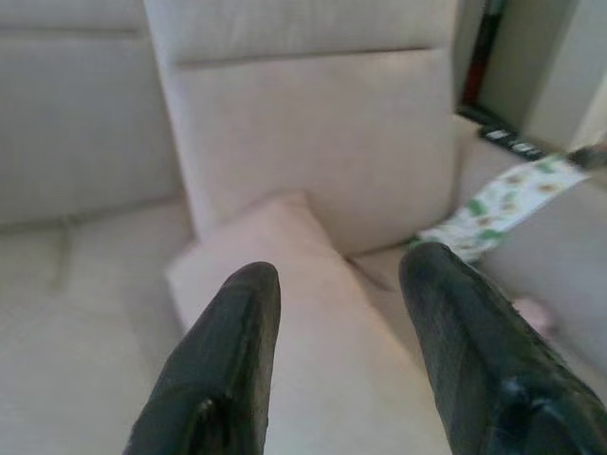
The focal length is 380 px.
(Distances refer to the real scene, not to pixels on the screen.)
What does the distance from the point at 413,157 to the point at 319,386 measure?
56.4 centimetres

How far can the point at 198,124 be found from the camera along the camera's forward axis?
2.020ft

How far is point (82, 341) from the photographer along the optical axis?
612 millimetres

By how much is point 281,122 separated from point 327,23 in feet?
0.62

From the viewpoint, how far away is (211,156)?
63.3cm

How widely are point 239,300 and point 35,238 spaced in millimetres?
954

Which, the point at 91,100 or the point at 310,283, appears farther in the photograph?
the point at 91,100

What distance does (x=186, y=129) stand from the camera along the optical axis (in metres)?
0.62

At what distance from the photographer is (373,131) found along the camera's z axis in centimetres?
78.3

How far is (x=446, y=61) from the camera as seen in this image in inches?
31.99

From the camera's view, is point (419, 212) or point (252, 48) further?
point (419, 212)

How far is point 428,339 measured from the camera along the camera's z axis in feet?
0.28

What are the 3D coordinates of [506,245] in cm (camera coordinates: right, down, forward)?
(43.4, 2.7, 80.4)

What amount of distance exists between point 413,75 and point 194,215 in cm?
53.6

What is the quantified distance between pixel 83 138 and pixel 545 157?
3.360 feet

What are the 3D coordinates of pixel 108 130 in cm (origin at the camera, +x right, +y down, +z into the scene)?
(-43.2, -22.7, 83.5)

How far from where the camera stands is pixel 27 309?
671mm

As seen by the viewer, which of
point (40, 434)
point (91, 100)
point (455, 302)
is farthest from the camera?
point (91, 100)

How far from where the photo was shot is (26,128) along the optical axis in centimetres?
78.7

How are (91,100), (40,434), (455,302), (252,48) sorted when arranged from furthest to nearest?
(91,100)
(252,48)
(40,434)
(455,302)

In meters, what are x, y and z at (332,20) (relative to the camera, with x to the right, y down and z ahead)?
(0.051, -0.368, 0.652)

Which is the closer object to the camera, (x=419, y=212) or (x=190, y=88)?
(x=190, y=88)

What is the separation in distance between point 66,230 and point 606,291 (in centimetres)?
115.1
